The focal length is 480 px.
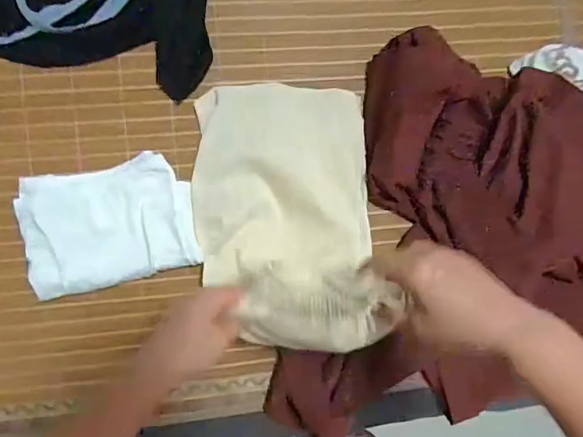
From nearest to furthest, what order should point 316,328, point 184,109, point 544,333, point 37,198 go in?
point 544,333
point 316,328
point 37,198
point 184,109

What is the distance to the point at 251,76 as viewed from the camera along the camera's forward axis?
0.62 metres

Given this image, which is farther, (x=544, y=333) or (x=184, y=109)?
(x=184, y=109)

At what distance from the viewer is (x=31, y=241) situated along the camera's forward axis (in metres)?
0.56

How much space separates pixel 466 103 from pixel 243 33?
29.2 cm

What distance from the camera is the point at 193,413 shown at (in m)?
0.64

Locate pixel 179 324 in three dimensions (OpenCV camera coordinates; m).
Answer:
(-0.150, 0.142, 0.642)

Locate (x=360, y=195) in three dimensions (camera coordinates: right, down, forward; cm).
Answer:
(9.0, -3.0, 62.9)

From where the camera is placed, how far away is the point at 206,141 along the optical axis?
0.60 metres

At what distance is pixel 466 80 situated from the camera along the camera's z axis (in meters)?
0.58

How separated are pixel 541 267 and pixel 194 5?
0.55 metres

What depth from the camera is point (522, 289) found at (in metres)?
0.63

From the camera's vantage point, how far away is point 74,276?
0.57 metres

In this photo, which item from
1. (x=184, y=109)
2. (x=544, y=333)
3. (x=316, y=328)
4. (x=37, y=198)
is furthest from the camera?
(x=184, y=109)

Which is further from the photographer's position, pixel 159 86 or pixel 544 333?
pixel 159 86

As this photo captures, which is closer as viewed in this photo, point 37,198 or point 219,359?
point 37,198

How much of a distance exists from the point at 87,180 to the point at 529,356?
49.6 centimetres

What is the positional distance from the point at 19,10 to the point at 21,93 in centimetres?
9.5

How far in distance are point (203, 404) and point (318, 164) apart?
1.160 feet

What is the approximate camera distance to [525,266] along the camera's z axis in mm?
618

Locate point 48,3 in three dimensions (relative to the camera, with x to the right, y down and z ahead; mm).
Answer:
(-289, -256, 570)

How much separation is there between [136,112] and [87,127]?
0.06 meters

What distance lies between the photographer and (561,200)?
0.62 metres
